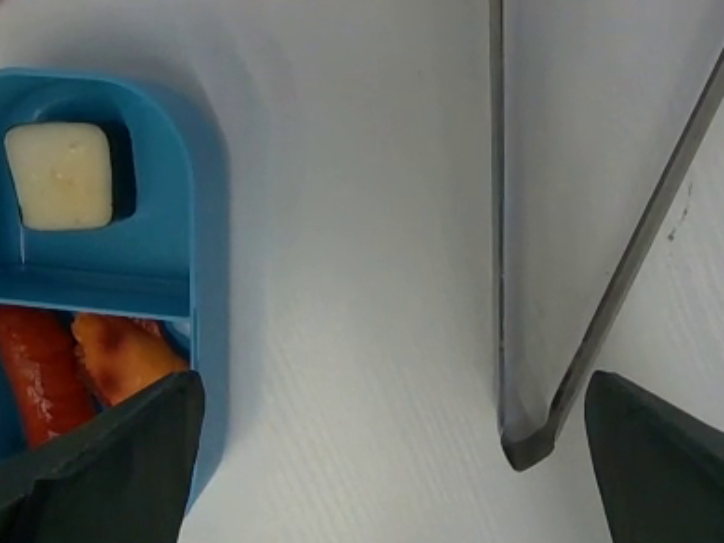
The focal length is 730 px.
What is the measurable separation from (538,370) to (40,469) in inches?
9.22

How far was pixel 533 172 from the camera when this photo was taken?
0.28m

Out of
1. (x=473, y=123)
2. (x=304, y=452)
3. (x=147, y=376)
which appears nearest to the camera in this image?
(x=473, y=123)

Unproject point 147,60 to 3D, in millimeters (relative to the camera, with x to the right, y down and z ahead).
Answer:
(-85, -84, 298)

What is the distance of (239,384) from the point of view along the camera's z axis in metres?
0.32

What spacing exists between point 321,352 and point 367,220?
0.199ft

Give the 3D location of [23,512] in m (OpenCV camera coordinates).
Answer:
(-0.038, 0.027, 0.082)

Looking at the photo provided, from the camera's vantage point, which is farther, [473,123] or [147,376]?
[147,376]

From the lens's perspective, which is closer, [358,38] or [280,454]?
[358,38]

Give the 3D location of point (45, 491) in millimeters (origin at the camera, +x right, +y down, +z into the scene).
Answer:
(-38, 27, 88)

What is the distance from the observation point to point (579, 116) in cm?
27.5

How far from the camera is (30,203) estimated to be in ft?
0.95

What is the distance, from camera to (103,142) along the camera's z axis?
0.28 metres

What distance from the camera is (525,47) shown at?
27.3 centimetres

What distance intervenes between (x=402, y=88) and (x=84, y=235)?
0.15m

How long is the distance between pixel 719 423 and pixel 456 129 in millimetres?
162

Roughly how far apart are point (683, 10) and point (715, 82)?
0.095ft

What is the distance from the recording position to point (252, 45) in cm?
29.0

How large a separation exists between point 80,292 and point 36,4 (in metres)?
0.12

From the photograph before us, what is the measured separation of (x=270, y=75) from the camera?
0.29 meters

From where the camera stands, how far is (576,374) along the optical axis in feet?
0.97

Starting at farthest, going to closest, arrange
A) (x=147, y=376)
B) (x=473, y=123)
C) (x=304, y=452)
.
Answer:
(x=304, y=452), (x=147, y=376), (x=473, y=123)

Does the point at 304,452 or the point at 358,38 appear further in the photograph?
the point at 304,452
